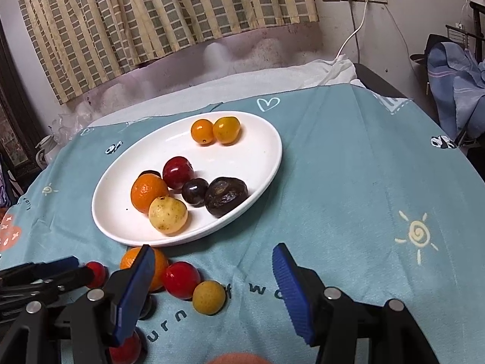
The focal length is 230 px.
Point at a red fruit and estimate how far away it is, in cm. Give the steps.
Pixel: (181, 279)
Opposite edges: (164, 270), (195, 287)
Size in the image = √((195 - 164)² + (287 - 270)²) = 35 px
True size ≈ 2.8 cm
Depth = focal length × true size / size in the image = 230 × 2.8 / 35 = 18.4 cm
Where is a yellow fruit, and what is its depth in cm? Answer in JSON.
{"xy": [209, 294], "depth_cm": 16.2}
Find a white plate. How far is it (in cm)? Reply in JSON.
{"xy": [253, 159], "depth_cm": 29.0}
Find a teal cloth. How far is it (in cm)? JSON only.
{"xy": [362, 166], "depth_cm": 20.3}
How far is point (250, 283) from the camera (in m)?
0.17
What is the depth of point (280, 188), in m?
0.24
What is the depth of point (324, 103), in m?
0.32
